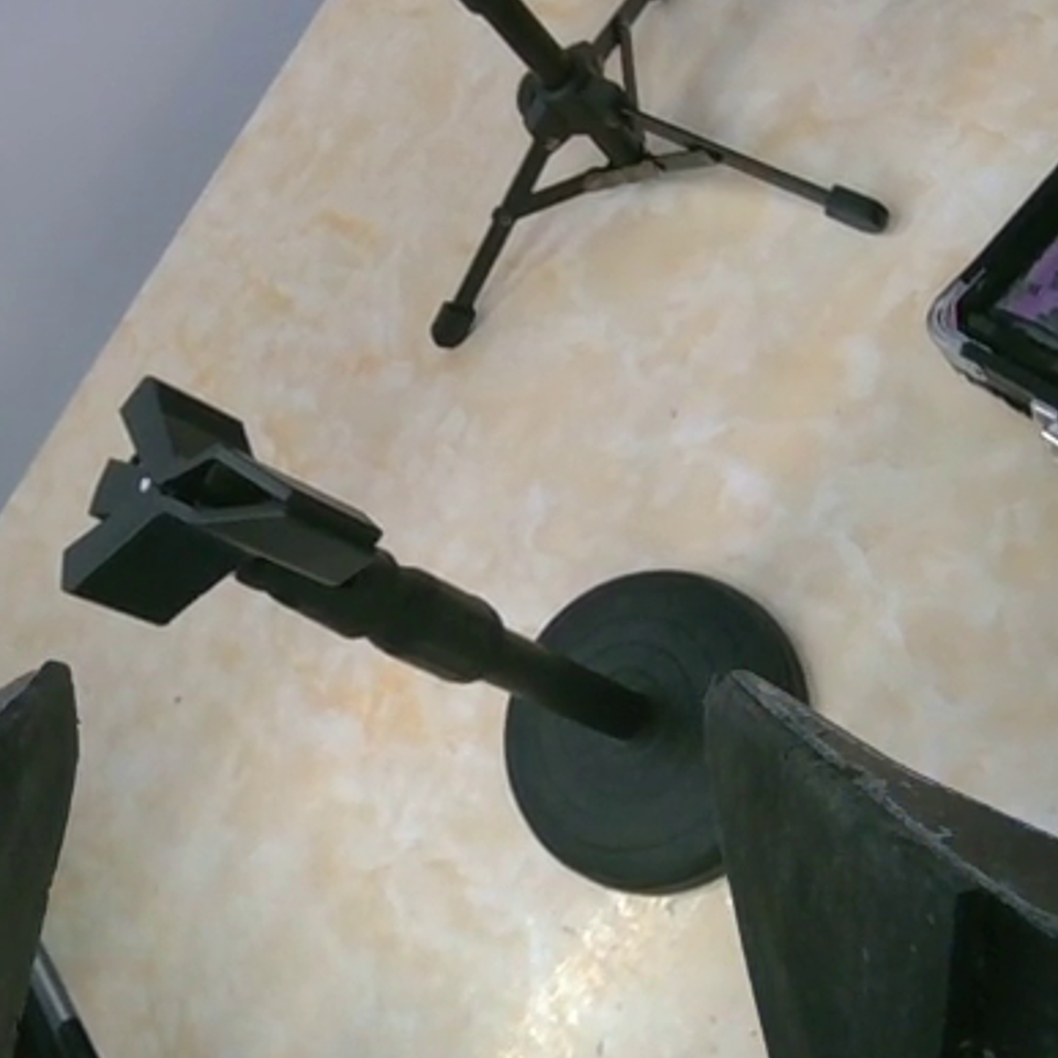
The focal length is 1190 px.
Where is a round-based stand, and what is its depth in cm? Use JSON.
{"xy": [657, 627], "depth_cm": 40.5}
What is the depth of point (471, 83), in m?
0.600
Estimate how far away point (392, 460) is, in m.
0.537
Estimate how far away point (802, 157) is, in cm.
45.4
